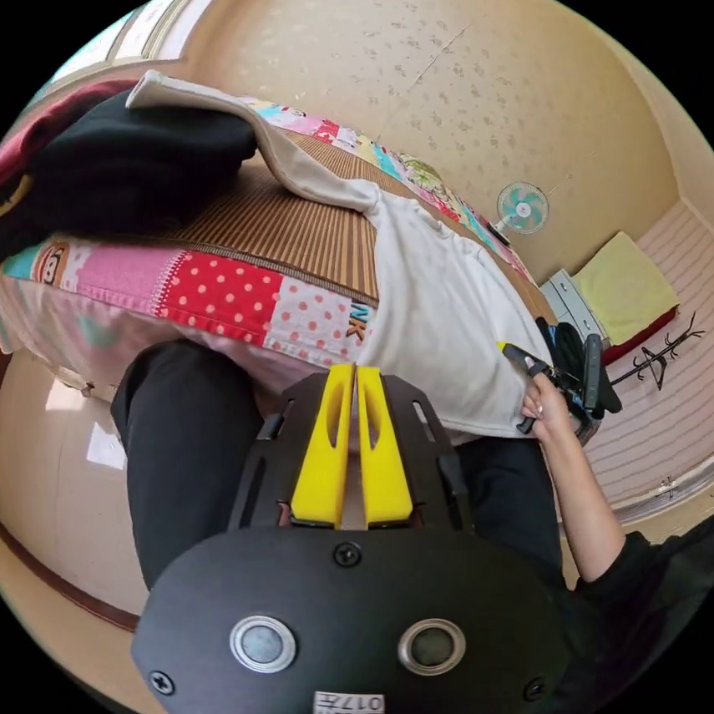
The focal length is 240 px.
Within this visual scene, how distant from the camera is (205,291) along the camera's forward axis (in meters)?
0.227

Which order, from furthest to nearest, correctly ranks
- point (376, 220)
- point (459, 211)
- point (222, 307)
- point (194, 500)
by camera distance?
point (459, 211)
point (376, 220)
point (222, 307)
point (194, 500)

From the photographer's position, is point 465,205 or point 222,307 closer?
point 222,307

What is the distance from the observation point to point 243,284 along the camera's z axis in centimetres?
24.8

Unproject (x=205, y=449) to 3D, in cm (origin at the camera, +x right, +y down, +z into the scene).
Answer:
(-13.2, 7.9, 17.1)

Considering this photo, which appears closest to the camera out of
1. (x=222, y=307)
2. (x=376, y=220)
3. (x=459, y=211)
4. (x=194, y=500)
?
(x=194, y=500)

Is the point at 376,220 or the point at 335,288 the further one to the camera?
the point at 376,220

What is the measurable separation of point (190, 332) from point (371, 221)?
0.419 meters

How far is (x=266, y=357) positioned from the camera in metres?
0.273

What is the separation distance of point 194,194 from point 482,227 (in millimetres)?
1782

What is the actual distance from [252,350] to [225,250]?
5.19 inches

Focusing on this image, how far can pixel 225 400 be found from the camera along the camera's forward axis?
0.720 feet

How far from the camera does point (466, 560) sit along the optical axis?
41 millimetres

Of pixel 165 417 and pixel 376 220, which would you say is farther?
pixel 376 220

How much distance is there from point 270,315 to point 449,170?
79.91 inches

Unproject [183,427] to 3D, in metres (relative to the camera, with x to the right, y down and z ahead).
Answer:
(-0.154, 0.059, 0.169)

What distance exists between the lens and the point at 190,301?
0.219 m

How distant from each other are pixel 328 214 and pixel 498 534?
691mm

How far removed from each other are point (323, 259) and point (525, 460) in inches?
22.40

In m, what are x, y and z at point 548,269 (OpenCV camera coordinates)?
(2.166, -1.034, 2.068)

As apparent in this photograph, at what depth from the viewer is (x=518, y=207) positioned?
53.04 inches

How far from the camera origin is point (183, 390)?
0.192m

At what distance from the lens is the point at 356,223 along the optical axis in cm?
43.9
